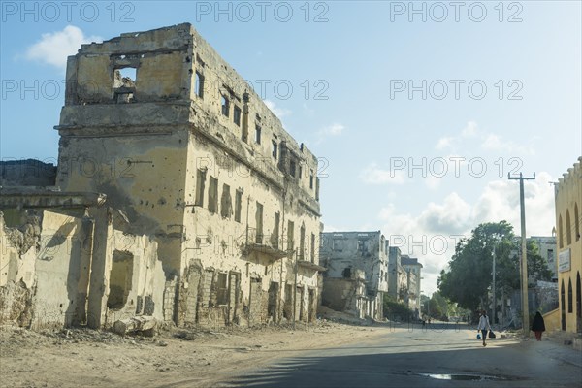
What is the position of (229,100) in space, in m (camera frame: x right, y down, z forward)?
(-2.68, -4.07, 27.80)

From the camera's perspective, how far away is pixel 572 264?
27.8 m

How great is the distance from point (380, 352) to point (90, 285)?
843 centimetres

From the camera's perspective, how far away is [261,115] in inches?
1262

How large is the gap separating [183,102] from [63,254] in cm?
887

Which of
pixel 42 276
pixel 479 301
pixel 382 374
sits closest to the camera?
pixel 382 374

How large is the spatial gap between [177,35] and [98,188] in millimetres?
6412

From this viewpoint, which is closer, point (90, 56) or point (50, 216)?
point (50, 216)

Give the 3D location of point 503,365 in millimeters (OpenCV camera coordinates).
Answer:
(5097, 4099, 15312)

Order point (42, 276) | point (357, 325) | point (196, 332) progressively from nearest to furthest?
1. point (42, 276)
2. point (196, 332)
3. point (357, 325)

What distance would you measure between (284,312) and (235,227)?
10.0 meters

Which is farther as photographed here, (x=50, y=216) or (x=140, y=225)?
(x=140, y=225)

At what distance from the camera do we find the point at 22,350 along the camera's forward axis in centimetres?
1238

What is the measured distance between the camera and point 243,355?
16641mm

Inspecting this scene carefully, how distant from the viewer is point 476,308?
2788 inches

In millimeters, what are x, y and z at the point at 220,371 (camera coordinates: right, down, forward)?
(-1343, 3400, 12219)

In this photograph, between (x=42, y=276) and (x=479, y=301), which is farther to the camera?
(x=479, y=301)

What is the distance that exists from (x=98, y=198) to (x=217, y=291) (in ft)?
32.0

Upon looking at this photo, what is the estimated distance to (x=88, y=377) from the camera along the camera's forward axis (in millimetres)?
10852

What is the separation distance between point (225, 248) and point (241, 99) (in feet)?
23.3

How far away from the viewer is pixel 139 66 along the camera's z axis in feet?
79.7

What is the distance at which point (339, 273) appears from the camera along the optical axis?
67.8 metres

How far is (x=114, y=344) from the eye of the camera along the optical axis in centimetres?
1554
